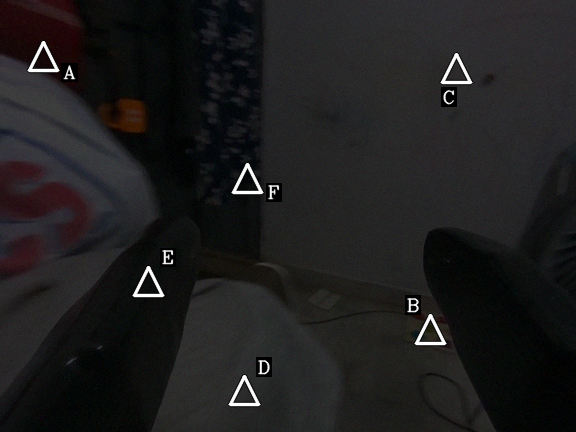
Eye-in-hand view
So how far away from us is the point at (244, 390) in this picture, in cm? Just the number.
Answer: 21.9
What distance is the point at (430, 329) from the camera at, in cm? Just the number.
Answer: 126.8
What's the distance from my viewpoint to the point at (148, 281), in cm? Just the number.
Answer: 6.8
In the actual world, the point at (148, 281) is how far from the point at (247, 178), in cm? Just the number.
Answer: 109.2
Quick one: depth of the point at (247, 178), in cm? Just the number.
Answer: 114.6
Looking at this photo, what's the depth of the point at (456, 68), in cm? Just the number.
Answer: 111.8
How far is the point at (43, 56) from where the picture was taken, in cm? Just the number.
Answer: 34.8
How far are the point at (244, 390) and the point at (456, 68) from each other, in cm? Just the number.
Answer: 118.8
